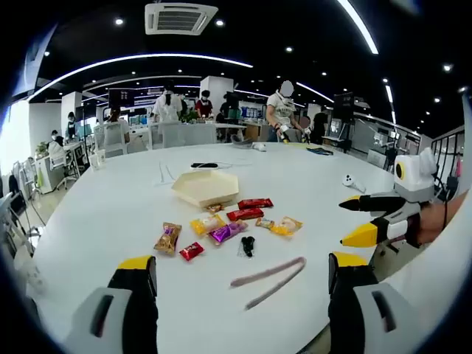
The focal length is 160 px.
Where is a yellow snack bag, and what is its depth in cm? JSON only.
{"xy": [202, 226], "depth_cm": 31.4}
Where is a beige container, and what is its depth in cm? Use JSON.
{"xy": [203, 188], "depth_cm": 49.3}
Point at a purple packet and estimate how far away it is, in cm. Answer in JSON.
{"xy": [226, 231], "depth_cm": 30.6}
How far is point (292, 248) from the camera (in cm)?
28.9
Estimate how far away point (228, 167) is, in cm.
70.8
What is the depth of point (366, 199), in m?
0.220
